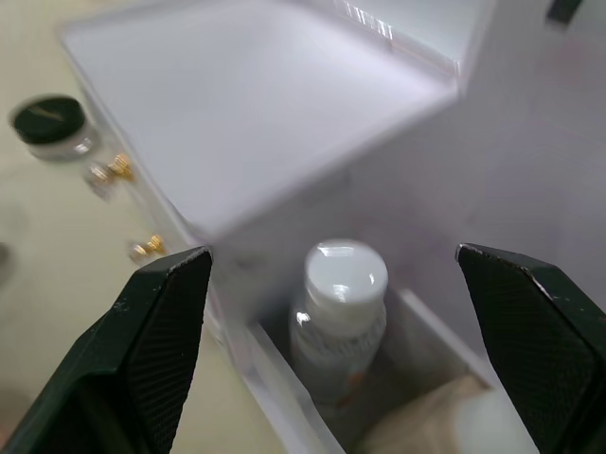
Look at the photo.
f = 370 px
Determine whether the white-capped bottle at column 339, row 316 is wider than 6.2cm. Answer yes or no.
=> no
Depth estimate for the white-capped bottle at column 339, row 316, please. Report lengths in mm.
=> Depth: 105mm.
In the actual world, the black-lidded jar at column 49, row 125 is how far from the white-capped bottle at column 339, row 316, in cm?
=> I get 29.5cm.
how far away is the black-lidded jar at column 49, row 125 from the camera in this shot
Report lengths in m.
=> Roughly 0.288m from the viewpoint.
